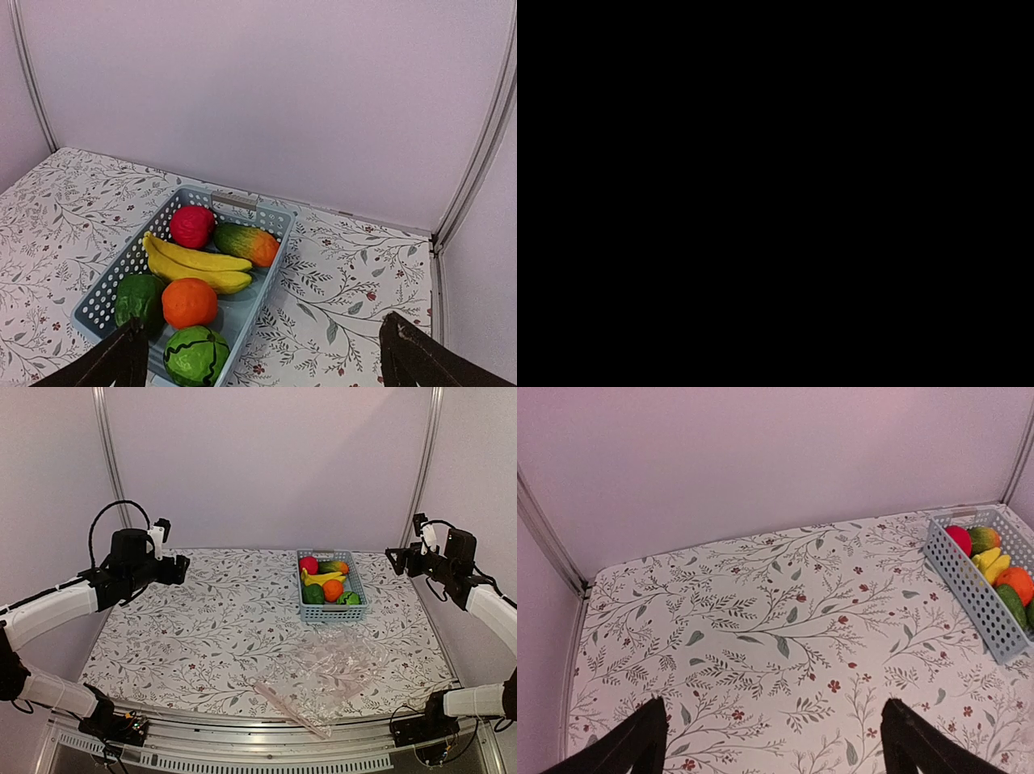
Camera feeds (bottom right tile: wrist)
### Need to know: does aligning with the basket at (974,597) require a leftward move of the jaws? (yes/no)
No

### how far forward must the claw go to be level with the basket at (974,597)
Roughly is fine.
About 25 cm

